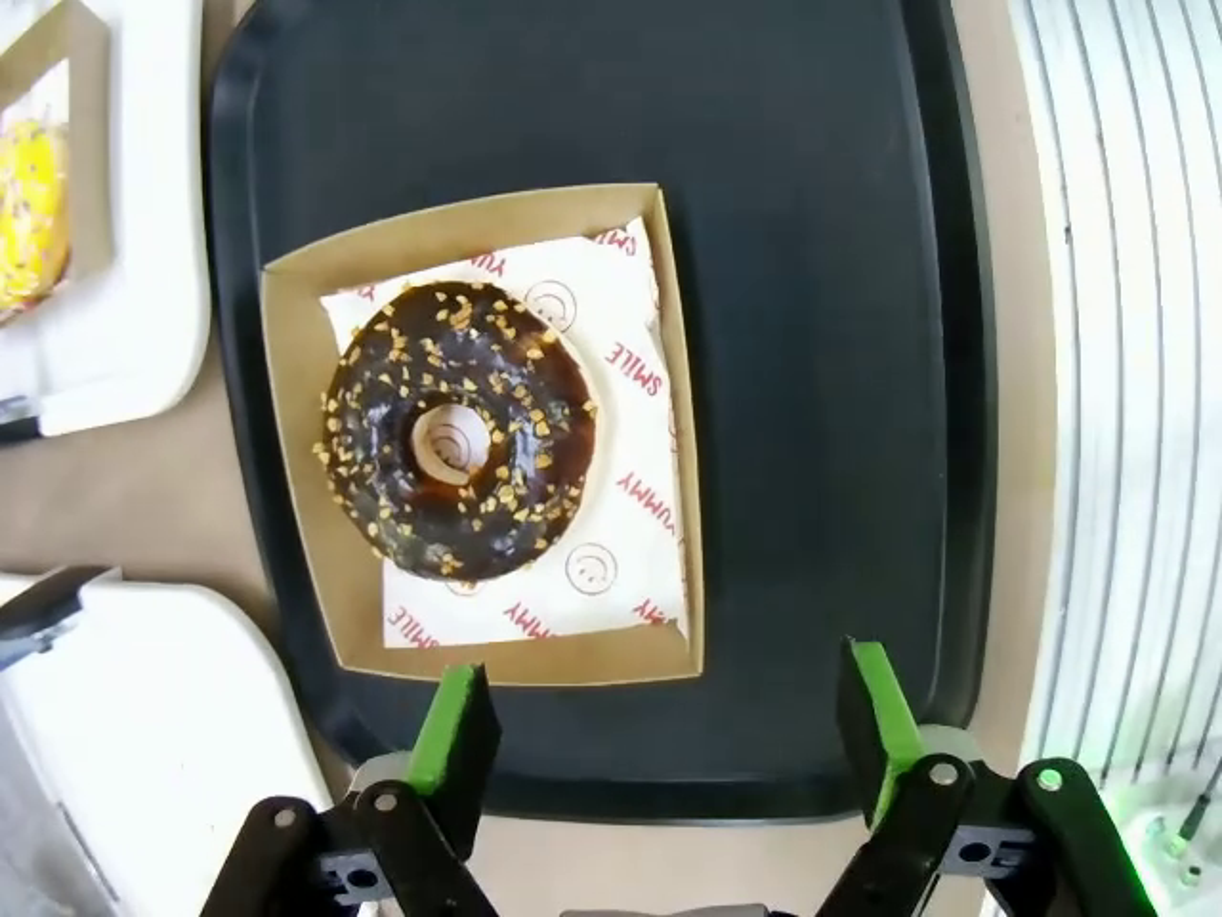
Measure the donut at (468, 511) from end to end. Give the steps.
Real size ≈ 9.3 cm
Endpoints: (371, 319), (548, 547)
Apparent size = √((548 - 371)² + (547 - 319)²) = 289 px
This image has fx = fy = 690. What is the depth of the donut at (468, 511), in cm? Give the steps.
Depth = focal length × real size / apparent size = 690 × 9.3 / 289 = 22.2 cm
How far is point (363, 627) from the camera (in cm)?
24.8
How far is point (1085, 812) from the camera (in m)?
0.07
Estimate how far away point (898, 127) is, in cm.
19.4
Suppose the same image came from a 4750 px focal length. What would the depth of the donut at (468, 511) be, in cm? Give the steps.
Depth = focal length × real size / apparent size = 4750 × 9.3 / 289 = 152.9 cm
